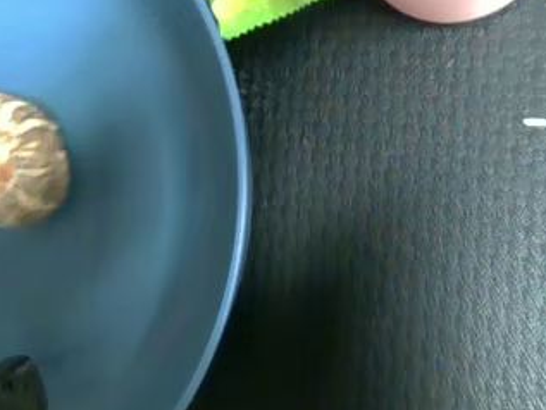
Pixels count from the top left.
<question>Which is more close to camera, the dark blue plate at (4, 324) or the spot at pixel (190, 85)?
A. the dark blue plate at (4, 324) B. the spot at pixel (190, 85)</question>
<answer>B. the spot at pixel (190, 85)</answer>
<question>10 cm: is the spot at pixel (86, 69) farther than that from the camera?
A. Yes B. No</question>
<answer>A. Yes</answer>
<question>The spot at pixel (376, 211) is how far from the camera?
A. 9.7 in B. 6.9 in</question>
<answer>B. 6.9 in</answer>
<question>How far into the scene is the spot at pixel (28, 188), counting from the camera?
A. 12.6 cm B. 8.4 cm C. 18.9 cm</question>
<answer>C. 18.9 cm</answer>
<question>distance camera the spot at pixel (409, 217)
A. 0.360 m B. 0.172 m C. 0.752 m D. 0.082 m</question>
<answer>B. 0.172 m</answer>
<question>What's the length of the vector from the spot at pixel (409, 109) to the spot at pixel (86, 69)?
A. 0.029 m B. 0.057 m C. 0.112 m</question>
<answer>C. 0.112 m</answer>
